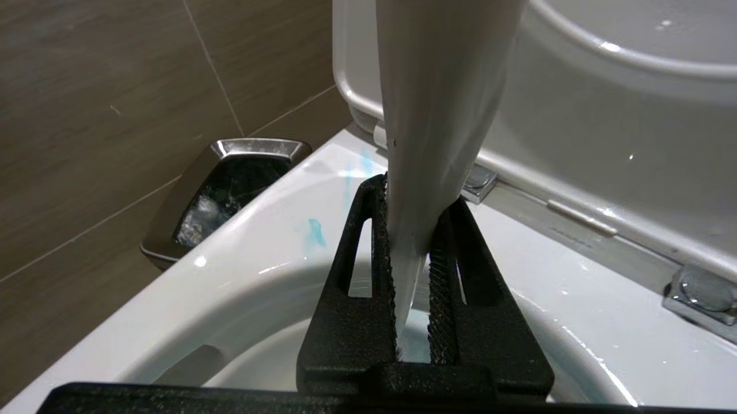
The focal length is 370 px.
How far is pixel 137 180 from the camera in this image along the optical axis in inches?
19.90

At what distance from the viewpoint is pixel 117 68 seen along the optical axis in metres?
0.434

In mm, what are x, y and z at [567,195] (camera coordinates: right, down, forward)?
(112, -7, 208)

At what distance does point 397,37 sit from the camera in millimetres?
64

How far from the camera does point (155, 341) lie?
220mm

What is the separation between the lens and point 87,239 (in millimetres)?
495

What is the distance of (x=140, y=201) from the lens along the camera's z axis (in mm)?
522

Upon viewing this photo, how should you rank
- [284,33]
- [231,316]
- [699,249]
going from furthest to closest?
1. [284,33]
2. [231,316]
3. [699,249]

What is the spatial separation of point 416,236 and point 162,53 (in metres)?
0.488

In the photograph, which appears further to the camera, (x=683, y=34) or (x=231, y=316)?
(x=231, y=316)

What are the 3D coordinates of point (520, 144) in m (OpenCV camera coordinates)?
(0.088, -0.037, 0.214)

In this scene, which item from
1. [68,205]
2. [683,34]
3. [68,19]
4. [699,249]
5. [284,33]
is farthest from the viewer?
[284,33]

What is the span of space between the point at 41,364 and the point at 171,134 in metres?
0.387

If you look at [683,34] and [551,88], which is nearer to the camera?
[683,34]

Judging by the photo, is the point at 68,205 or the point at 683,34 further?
the point at 68,205

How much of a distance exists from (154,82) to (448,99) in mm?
510

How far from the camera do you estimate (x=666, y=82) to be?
0.152m

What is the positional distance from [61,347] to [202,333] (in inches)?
18.73

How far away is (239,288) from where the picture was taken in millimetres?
240

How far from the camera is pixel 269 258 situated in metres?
0.250

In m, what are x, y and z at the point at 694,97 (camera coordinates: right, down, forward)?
(0.132, -0.045, 0.148)

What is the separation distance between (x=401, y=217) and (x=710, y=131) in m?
0.145

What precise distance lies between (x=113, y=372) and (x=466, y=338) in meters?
0.225
